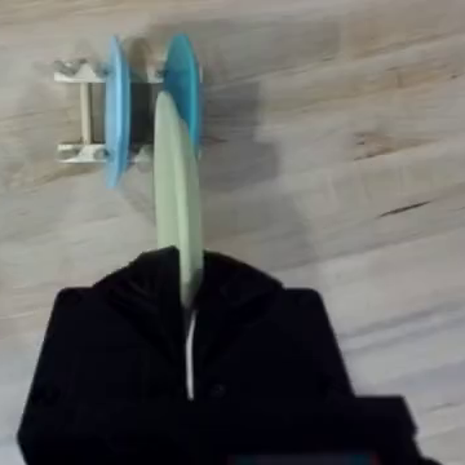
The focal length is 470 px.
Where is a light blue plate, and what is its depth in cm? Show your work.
Position in the image: (116, 116)
Opposite edges: (115, 186), (119, 42)
Size in pixels = sqrt((119 - 115)^2 + (186 - 42)^2) = 144 px
Actual size ≈ 10.1 cm
Depth = focal length * actual size / size in pixels = 470 * 10.1 / 144 = 33.0 cm
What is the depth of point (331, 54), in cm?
42.9
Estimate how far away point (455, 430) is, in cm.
51.9
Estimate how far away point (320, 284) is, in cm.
47.2
